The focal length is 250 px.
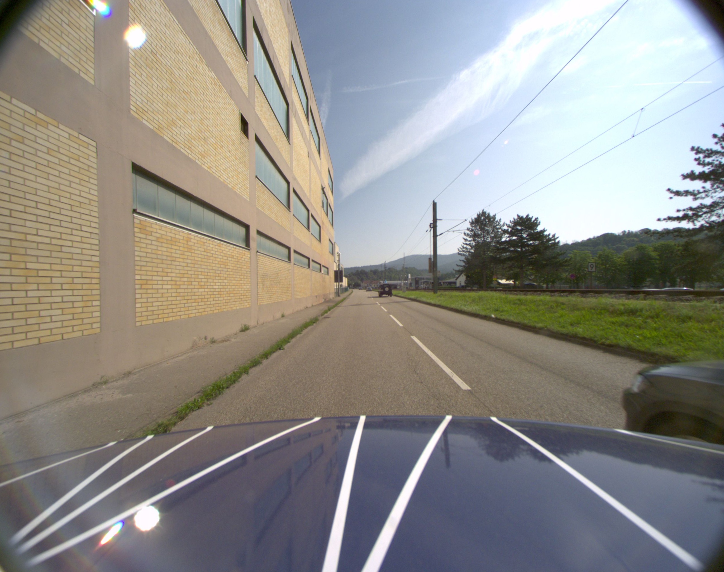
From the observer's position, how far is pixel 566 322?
7.56m

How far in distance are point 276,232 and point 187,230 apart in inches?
241

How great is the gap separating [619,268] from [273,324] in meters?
81.8

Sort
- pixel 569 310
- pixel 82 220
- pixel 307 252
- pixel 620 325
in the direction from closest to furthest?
pixel 82 220, pixel 620 325, pixel 569 310, pixel 307 252

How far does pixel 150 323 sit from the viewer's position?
4.92 meters

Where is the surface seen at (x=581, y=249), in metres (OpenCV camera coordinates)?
(52.03, -9.27, 60.65)

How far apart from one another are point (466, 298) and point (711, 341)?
39.3ft

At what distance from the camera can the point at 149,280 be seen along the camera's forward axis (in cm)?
490

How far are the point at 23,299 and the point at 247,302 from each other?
589 centimetres

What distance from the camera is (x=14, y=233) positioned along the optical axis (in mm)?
3019

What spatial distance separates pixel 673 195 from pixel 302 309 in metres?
28.9

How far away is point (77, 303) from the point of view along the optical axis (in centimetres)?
366

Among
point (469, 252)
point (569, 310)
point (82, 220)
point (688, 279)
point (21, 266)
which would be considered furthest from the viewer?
point (688, 279)

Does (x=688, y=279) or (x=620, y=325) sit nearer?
(x=620, y=325)

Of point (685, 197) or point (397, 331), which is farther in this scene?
point (685, 197)

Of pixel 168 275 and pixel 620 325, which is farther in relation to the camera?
pixel 620 325

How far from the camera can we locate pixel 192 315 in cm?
611

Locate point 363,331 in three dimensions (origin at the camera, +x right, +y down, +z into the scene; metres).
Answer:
(0.02, 1.60, 9.50)

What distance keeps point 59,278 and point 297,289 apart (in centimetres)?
1232

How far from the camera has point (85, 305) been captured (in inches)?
148

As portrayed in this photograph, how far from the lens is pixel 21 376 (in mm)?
3072

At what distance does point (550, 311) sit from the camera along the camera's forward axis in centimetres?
901

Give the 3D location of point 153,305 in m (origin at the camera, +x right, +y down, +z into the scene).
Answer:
(-4.12, 0.34, 4.99)
